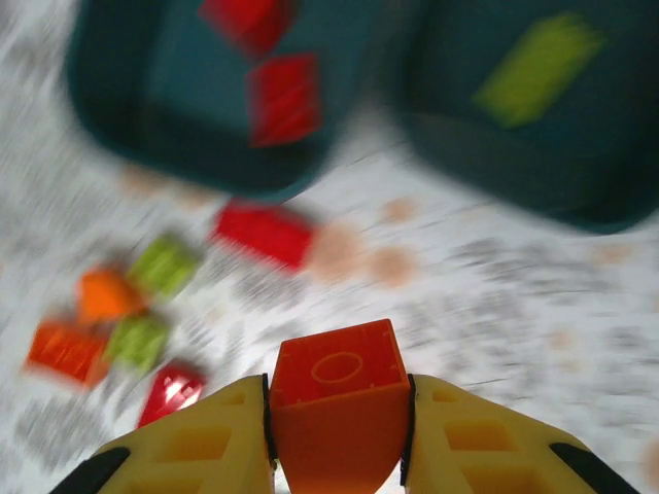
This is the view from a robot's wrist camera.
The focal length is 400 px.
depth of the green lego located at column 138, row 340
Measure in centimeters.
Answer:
26.7 centimeters.
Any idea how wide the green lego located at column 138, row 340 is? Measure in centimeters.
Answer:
3.4 centimeters.
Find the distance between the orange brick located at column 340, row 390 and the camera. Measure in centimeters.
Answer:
7.9 centimeters.
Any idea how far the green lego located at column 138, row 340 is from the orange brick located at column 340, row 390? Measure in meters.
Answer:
0.232 meters.
